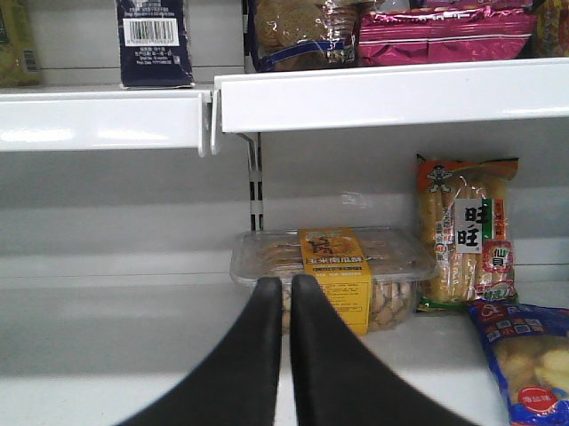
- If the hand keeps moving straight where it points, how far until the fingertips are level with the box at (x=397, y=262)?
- 0.346 meters
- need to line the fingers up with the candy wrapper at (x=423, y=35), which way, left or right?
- Right
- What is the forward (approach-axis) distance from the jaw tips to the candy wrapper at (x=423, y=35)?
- 0.237 meters
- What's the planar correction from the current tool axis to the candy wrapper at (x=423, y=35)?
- Right by 0.103 meters, up by 0.066 meters
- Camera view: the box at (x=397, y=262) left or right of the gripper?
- Right
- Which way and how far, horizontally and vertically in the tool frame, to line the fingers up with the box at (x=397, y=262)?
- Right by 0.135 meters, down by 0.180 meters
